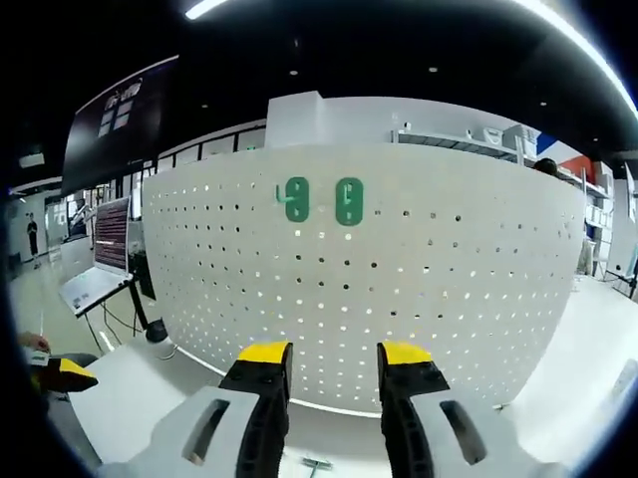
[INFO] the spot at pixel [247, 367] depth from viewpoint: 73 millimetres
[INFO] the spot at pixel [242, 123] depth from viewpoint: 3265 millimetres
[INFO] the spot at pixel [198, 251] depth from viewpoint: 251 millimetres
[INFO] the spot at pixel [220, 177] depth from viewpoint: 218 millimetres
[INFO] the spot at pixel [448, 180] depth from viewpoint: 164 millimetres
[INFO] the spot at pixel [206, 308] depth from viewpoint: 272 millimetres
